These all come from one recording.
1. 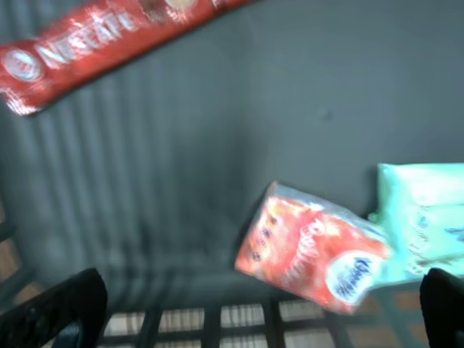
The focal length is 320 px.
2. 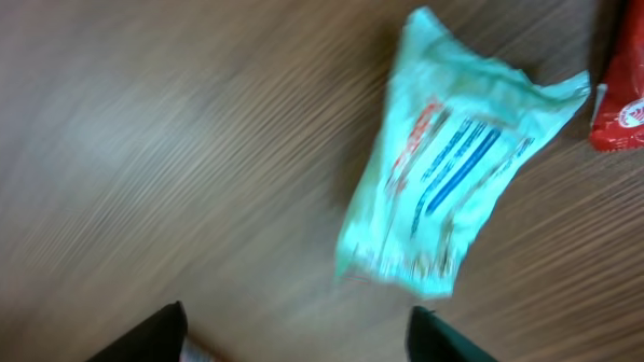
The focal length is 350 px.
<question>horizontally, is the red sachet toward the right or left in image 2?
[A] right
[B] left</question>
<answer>A</answer>
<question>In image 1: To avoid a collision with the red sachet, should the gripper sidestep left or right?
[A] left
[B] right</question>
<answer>B</answer>
